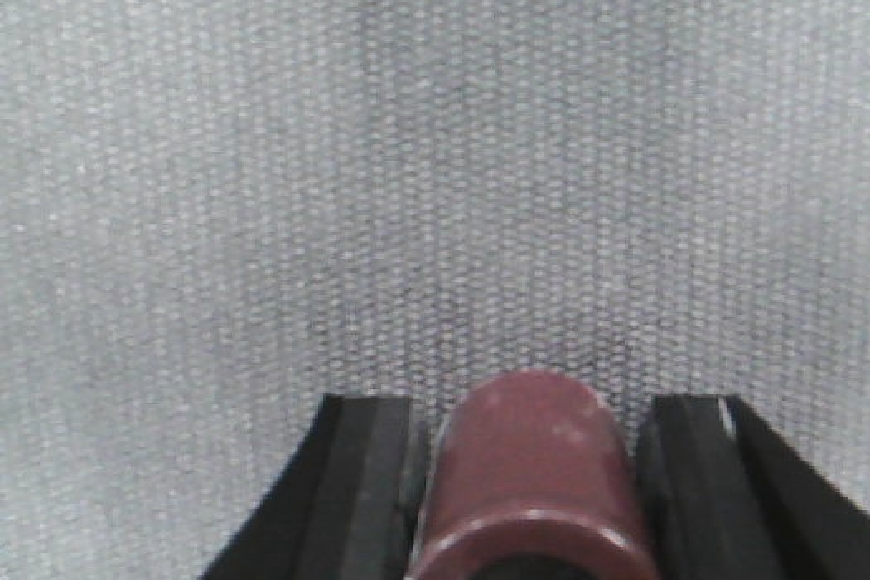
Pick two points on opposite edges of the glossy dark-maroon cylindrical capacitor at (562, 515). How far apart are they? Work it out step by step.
Real span: about 2.5 cm
Opposite edges: (421, 515), (640, 515)
Apparent span = 640 - 421 = 219 px
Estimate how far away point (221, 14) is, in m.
0.125
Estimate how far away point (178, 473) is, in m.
0.136
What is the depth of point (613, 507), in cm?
8.9
